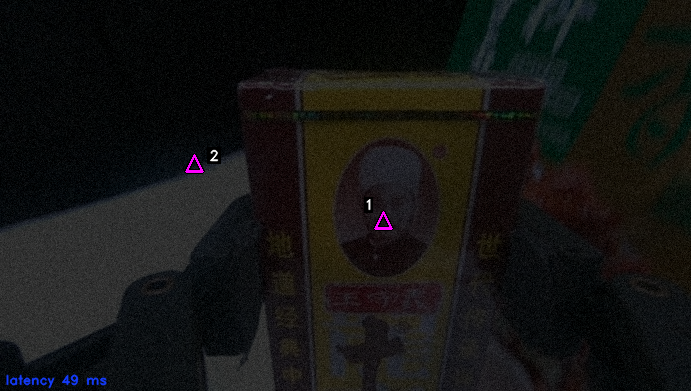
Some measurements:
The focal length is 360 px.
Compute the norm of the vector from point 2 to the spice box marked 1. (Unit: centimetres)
117.0 cm

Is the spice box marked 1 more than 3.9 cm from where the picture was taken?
yes

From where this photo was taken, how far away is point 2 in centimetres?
113.7 cm

